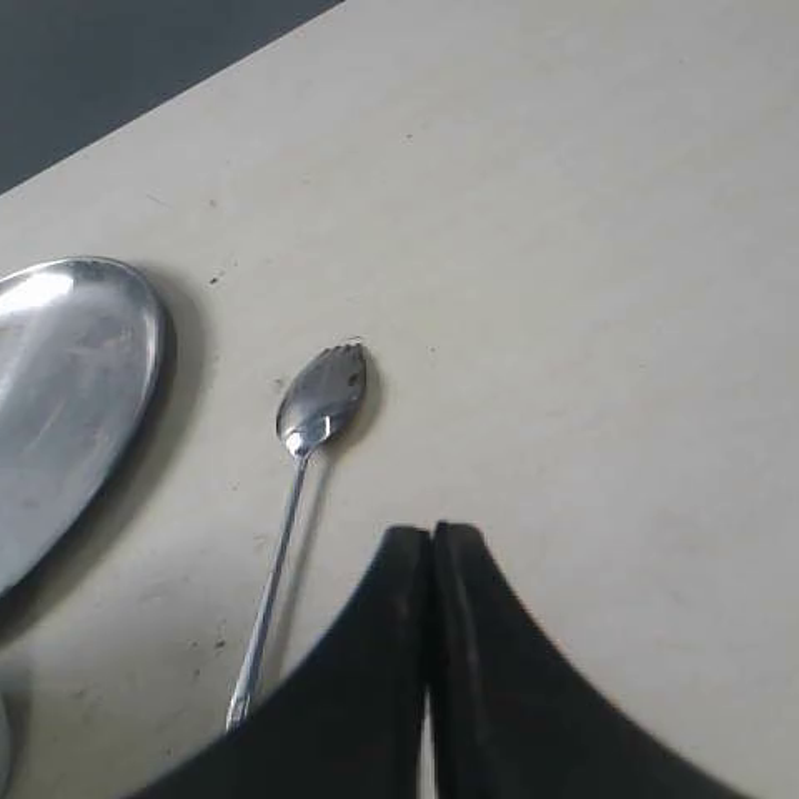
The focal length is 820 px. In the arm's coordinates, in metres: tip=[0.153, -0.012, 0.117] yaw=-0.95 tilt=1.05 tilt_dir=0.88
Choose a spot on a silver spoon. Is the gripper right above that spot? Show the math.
Silver spoon: at (323, 398)
Where the gripper would land: (630, 762)
Error right in the picture ≈ -0.109 m
Error up in the picture ≈ 0.145 m
Picture right, in the arm's axes = (cos(yaw), sin(yaw)) = (cos(-0.95), sin(-0.95)) = (0.582, -0.813)
Picture up, in the arm's axes = (-sin(yaw), cos(yaw)) = (0.813, 0.582)
Move = error right * picture right + error up * picture up = -0.109 * (0.582, -0.813) + 0.145 * (0.813, 0.582) = (0.054, 0.173) m
Target = tip + move = (0.153, -0.012) + (0.054, 0.173) = (0.207, 0.161) m
Distance to move = sqrt(0.054^2 + 0.173^2) = 0.181 m
Lined up (within 0.02 m)? 0.181 >= 0.02, so no
